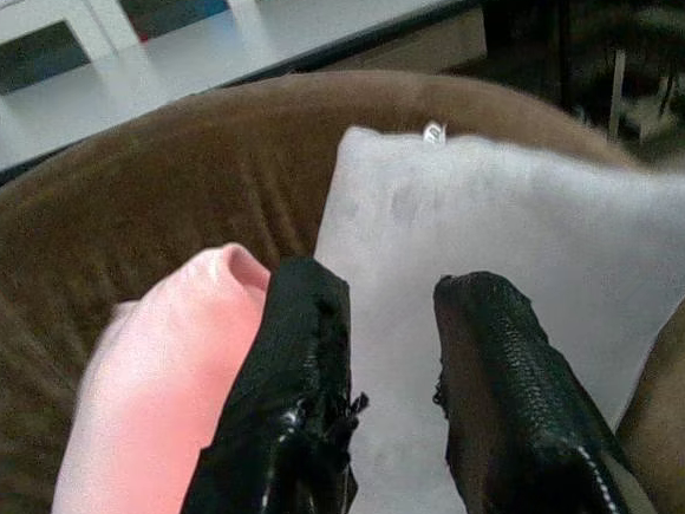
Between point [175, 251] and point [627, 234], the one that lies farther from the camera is point [175, 251].
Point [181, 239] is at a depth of 507 millimeters.
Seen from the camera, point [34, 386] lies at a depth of 507 millimeters.
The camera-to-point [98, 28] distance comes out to 1119 millimeters.
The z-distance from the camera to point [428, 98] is 444 millimeters.
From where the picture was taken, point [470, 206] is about 272 millimeters away.
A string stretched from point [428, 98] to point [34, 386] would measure 491 millimeters.
